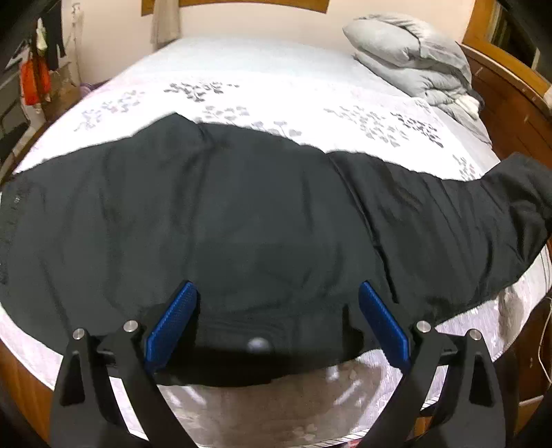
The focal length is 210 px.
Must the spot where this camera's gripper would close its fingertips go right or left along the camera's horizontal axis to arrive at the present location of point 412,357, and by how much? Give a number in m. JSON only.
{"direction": "right", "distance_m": 0.049}

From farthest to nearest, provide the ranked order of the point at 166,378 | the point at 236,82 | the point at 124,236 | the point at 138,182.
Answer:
1. the point at 236,82
2. the point at 138,182
3. the point at 124,236
4. the point at 166,378

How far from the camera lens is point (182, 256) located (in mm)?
133

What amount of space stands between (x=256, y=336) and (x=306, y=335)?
33 mm

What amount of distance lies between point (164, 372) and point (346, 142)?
373 mm

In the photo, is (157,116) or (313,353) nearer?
(313,353)

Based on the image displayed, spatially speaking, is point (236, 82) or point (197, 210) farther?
point (236, 82)

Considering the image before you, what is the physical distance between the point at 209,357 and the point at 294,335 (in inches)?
2.22

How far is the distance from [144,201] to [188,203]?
0.039 meters

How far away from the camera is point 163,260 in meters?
0.128

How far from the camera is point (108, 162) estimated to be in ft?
0.521

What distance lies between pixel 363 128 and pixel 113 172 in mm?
417

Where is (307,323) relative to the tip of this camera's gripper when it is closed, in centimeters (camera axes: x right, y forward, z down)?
(2.0, 0.0, 3.1)

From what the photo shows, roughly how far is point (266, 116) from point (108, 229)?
0.300 meters

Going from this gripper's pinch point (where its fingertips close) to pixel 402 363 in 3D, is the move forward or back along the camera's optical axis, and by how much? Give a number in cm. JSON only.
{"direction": "back", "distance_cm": 7.4}

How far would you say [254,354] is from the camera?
4.47 inches

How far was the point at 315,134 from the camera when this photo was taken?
31.6 cm

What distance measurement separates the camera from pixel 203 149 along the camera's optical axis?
0.606 ft

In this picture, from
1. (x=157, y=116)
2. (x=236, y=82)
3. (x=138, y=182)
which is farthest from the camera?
(x=236, y=82)

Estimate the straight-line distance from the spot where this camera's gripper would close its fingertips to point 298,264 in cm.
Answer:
2.4

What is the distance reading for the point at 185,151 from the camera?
0.177 metres

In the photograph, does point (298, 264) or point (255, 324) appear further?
point (298, 264)

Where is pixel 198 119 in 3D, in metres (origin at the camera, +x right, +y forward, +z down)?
(-0.127, 0.294, -0.172)

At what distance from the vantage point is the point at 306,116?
0.352 metres

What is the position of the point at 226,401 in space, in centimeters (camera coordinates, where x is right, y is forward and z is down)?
(-3.7, 11.0, 12.7)

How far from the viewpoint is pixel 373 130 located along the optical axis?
1.207ft

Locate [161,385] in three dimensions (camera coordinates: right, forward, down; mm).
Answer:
(-86, 105, 118)
